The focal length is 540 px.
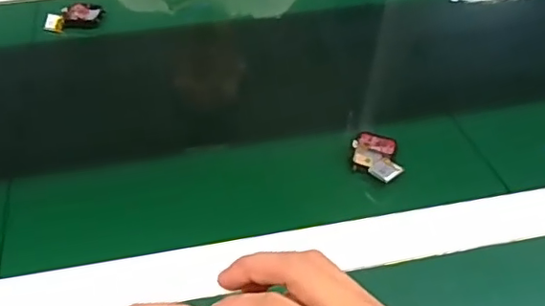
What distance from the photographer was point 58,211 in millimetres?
455

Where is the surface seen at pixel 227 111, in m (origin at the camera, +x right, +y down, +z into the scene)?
(-0.107, -0.099, 1.233)

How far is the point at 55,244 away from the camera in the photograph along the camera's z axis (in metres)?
0.451

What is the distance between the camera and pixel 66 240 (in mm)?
457

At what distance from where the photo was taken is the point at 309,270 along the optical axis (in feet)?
0.979

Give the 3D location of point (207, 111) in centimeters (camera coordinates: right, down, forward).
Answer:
(-14.8, -9.6, 118.4)

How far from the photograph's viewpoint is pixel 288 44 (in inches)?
51.08

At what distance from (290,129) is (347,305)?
42.29 inches

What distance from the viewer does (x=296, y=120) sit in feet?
4.411

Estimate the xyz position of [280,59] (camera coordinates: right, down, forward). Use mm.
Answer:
(14, -233, 1315)

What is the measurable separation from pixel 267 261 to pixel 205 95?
884 millimetres

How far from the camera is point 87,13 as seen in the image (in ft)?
1.973

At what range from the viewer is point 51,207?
0.454 m

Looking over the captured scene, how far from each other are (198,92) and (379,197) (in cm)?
72.7

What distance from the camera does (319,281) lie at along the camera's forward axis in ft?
0.964

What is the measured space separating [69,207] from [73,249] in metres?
0.035

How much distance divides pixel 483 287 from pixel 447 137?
0.494 feet

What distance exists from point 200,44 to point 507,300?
81.2 centimetres
